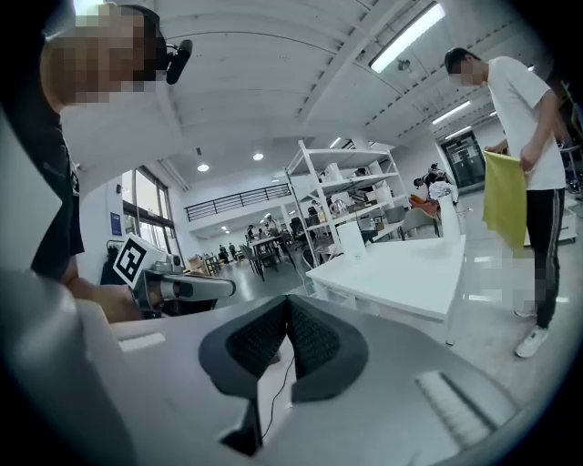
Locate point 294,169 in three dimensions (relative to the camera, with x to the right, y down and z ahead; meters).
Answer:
(0.073, -0.811, 1.834)

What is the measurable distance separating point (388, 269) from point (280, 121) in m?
2.467

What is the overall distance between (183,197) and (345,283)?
728.4 cm

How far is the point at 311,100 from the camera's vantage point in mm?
1605

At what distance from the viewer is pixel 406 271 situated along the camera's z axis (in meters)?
0.461

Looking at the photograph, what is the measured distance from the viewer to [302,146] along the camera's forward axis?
1.406m

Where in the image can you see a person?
(523, 119)

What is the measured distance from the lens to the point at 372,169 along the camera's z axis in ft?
8.599

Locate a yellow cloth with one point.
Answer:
(504,197)

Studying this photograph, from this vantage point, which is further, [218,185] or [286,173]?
[218,185]

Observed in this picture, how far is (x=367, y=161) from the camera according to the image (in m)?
2.314

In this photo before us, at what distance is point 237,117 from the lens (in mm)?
1647

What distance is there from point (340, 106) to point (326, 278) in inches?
112.27

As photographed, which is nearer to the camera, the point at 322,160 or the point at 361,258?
the point at 361,258

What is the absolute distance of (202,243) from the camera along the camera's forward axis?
5611 millimetres

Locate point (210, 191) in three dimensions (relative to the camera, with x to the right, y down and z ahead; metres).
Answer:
(-3.606, -1.676, 5.752)

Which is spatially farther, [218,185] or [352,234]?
[218,185]

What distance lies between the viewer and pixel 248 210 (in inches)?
235.17

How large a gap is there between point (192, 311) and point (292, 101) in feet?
8.336
